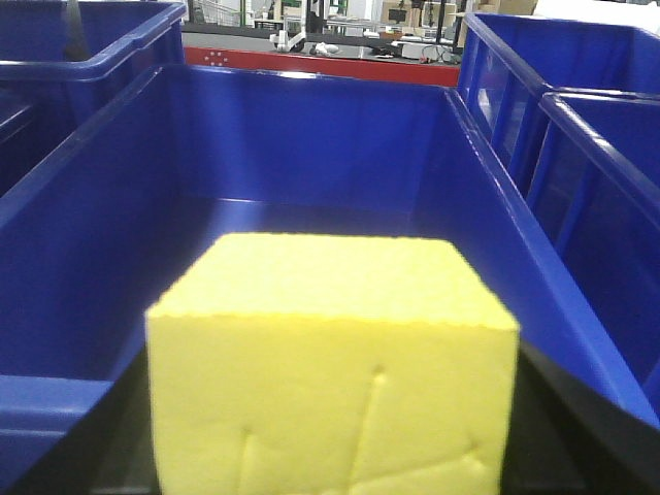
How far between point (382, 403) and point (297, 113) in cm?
57.4

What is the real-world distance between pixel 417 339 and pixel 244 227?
1.850 ft

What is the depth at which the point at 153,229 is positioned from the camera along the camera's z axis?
0.566 meters

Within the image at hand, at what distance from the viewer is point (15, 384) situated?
217mm

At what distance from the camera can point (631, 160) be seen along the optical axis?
636 mm

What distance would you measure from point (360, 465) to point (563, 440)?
32 millimetres

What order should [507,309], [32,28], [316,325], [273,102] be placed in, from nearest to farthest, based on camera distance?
[316,325] < [507,309] < [273,102] < [32,28]

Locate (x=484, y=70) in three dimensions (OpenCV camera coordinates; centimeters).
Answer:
(26.5, -27.5, 88.2)

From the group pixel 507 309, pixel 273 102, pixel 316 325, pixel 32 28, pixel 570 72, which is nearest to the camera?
pixel 316 325

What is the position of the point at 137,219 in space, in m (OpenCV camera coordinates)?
(-0.194, -0.012, 0.521)

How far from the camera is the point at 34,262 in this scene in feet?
1.124

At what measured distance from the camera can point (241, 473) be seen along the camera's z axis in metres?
0.077

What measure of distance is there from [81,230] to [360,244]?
0.364 metres

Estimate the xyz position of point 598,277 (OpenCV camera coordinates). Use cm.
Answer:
(25.7, 4.4, 49.3)

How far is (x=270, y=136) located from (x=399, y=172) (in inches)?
6.68

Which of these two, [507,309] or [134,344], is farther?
[134,344]

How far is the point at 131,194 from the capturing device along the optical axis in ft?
1.656

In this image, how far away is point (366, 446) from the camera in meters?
0.077

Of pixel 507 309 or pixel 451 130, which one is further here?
pixel 451 130

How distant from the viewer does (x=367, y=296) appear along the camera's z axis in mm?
77

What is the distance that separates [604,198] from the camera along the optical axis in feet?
1.568

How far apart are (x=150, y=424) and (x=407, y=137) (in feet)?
1.924

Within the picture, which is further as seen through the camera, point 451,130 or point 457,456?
point 451,130
